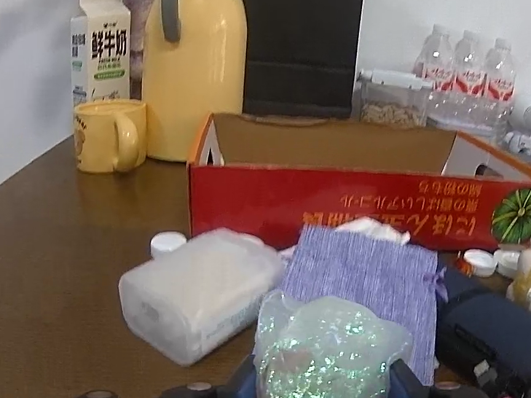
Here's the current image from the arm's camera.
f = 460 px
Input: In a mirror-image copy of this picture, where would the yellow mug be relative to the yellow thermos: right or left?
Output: right
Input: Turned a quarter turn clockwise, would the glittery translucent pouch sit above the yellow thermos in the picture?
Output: no
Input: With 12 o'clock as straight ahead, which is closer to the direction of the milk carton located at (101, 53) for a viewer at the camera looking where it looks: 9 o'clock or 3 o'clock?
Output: 9 o'clock
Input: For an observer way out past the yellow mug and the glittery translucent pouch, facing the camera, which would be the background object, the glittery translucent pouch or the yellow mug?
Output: the glittery translucent pouch
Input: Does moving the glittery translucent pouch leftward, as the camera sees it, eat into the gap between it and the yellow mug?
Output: yes
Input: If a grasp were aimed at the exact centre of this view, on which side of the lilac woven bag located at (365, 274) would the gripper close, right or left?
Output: left
